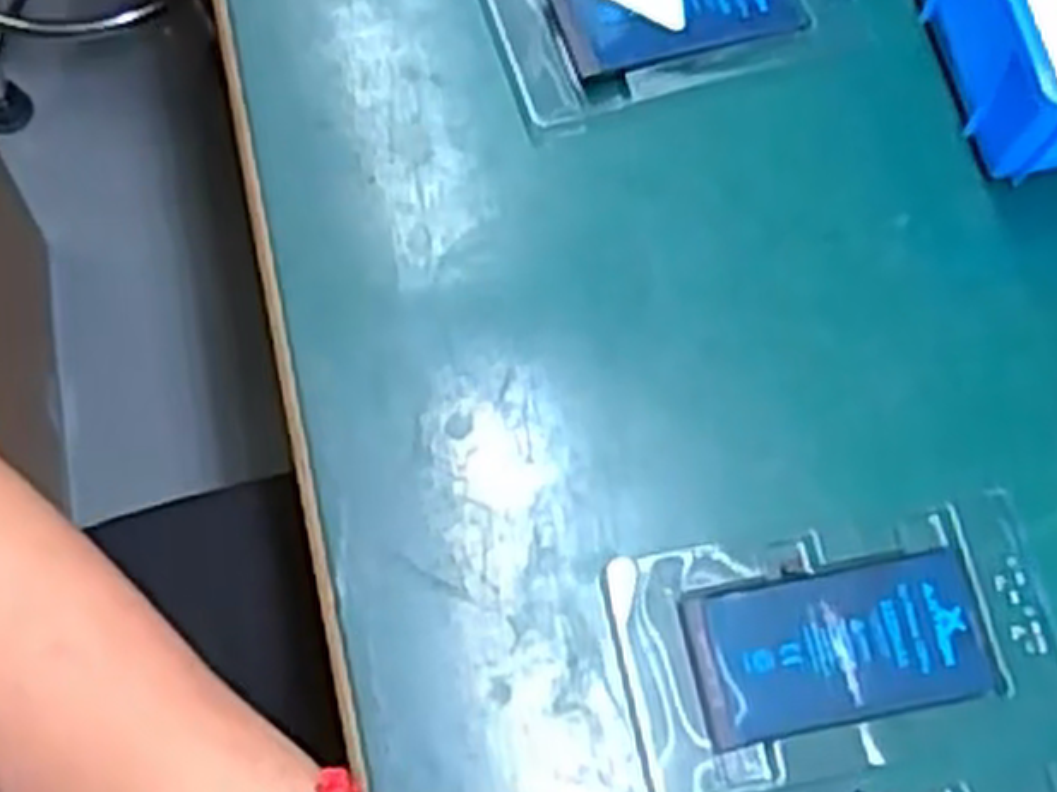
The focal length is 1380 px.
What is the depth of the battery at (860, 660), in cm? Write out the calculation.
Edges: (692, 674), (981, 613)
Physical size ≈ 8.7 cm
Size in the image = sqrt((981 - 692)^2 + (674 - 613)^2) = 295 px
Depth = focal length * physical size / size in the image = 1380 * 8.7 / 295 = 40.7 cm
